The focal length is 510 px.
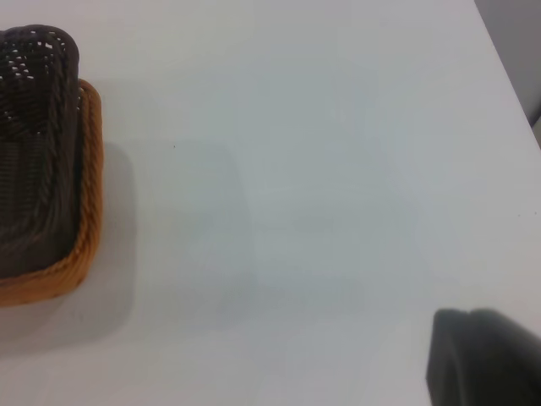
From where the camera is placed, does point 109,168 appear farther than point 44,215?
Yes

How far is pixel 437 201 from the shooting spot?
1.544ft

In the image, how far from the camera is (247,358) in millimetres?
390

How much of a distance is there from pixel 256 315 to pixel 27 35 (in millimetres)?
278

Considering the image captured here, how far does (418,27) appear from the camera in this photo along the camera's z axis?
0.597m

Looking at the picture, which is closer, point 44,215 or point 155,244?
point 44,215

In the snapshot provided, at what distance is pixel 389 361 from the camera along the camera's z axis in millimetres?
392

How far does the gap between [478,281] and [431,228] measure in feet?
0.191

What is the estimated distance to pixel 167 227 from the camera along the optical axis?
0.447 metres

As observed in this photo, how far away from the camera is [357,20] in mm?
600

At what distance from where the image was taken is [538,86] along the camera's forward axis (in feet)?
2.911

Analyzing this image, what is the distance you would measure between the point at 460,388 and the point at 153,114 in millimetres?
455

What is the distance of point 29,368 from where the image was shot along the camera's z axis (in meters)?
0.383

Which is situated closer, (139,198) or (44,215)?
(44,215)

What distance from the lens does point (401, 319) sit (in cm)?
41.0

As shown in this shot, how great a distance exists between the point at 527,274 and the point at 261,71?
323 mm

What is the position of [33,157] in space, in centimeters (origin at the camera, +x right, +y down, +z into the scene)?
(-20.8, -4.4, 46.4)

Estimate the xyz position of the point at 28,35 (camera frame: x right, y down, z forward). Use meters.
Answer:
(-0.180, -0.130, 0.393)

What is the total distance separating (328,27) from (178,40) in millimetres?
170

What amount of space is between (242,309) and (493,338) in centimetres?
31.3

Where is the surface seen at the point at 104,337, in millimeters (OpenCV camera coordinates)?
(-123, 100, 396)
